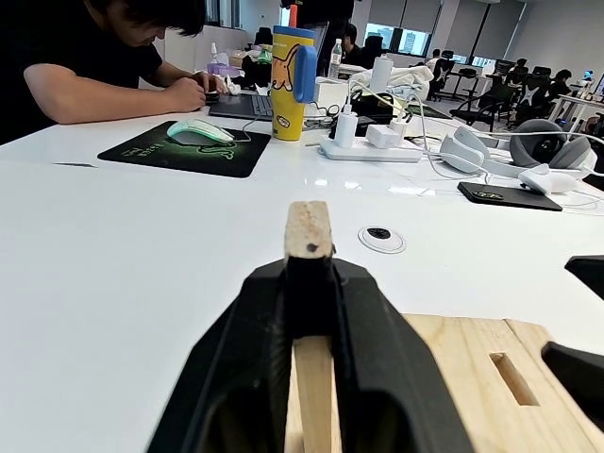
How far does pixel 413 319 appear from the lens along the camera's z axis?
212 millimetres

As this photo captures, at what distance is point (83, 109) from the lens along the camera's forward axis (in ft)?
1.844

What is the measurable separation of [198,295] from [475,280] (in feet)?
0.890

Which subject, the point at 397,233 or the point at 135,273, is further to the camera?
the point at 397,233

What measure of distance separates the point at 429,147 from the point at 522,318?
0.602 meters

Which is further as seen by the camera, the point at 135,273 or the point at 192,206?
the point at 192,206

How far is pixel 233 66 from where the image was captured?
1201mm

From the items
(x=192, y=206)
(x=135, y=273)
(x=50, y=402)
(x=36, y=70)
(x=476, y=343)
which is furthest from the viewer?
(x=36, y=70)

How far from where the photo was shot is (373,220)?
0.382 m

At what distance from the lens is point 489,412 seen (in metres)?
0.162

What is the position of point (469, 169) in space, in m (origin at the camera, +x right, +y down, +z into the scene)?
(0.336, -0.163, 0.595)

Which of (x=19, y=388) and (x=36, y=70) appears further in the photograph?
(x=36, y=70)

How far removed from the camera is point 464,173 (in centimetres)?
61.1

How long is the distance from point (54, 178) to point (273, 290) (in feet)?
1.472

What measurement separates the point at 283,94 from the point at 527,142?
1.905ft

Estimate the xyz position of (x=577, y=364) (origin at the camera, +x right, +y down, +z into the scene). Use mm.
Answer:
(75, 32, 78)

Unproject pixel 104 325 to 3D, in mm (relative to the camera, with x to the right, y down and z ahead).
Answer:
(-146, 55, 204)

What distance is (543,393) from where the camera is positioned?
0.575 ft

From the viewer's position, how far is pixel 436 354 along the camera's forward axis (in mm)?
189

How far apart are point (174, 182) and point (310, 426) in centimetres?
39.8

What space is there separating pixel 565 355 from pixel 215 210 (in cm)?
34.3

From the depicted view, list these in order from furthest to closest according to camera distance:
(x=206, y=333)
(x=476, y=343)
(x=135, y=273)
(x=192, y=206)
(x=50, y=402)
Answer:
1. (x=192, y=206)
2. (x=135, y=273)
3. (x=476, y=343)
4. (x=50, y=402)
5. (x=206, y=333)

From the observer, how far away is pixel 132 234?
0.973 feet
